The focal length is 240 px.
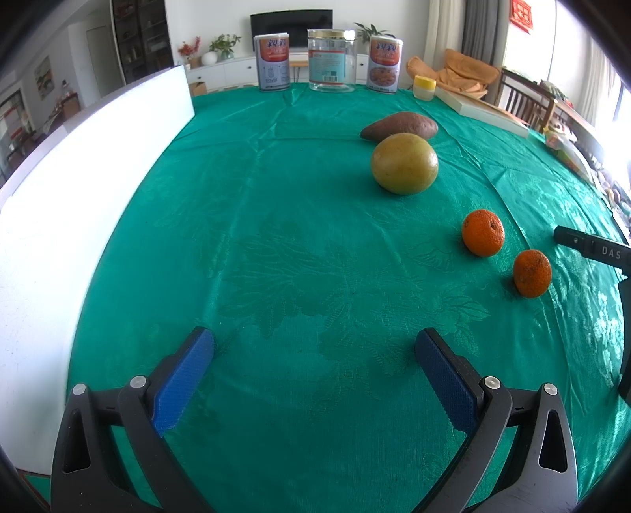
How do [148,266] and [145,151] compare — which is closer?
[148,266]

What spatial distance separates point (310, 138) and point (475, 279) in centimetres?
20.5

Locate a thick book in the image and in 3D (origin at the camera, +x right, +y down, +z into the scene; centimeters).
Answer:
[485, 110], at (34.6, -30.1, 32.4)

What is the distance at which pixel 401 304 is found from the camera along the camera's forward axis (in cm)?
12.3

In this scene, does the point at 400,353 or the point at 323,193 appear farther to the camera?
the point at 323,193

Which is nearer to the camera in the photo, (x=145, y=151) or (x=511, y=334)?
(x=511, y=334)

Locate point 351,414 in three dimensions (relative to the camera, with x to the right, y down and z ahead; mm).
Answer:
(18, 68, 92)

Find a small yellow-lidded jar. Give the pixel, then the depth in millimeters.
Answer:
(424,88), 355 millimeters

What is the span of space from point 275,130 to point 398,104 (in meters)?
0.236

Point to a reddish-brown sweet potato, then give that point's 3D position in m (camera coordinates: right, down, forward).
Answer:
(398,125), at (0.086, -0.135, 0.205)

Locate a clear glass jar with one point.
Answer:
(331, 61)

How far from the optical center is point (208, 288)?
13.0 centimetres

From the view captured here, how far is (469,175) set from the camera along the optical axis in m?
0.205

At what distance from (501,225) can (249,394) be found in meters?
0.181

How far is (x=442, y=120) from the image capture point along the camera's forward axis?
303mm

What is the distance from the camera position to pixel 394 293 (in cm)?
12.8

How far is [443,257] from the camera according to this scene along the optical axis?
0.141 m

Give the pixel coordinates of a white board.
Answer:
(79, 189)

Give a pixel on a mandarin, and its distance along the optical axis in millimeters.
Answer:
(483, 233), 128 millimeters

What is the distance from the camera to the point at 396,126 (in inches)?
8.10

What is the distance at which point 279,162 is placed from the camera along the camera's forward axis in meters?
0.206

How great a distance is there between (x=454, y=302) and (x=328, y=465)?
0.357 feet

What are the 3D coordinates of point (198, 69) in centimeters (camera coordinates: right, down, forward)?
(-127.6, -213.9, 186.5)
